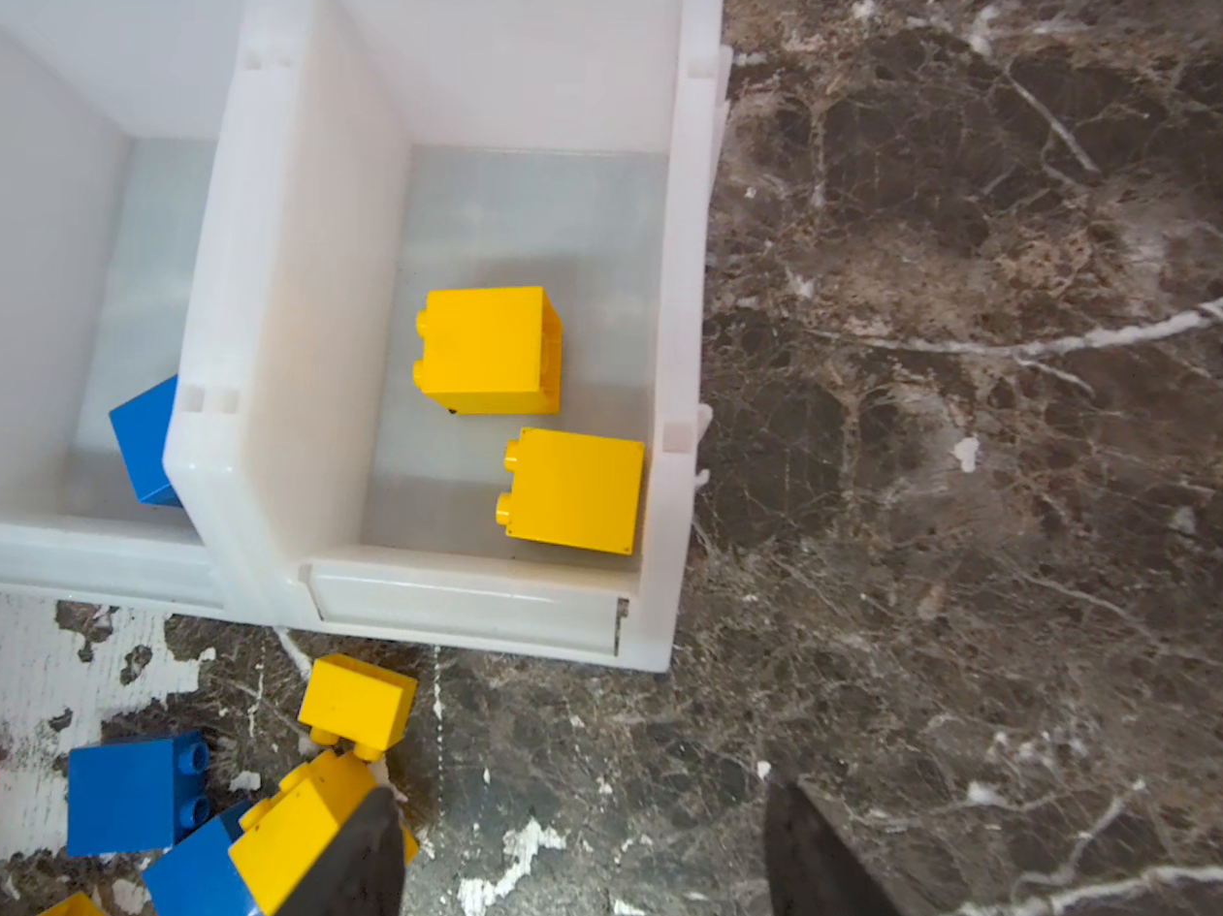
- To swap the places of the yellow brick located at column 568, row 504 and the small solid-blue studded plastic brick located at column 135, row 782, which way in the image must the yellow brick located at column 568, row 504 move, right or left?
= left
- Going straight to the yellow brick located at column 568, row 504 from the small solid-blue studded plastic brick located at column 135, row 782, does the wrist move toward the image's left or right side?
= right
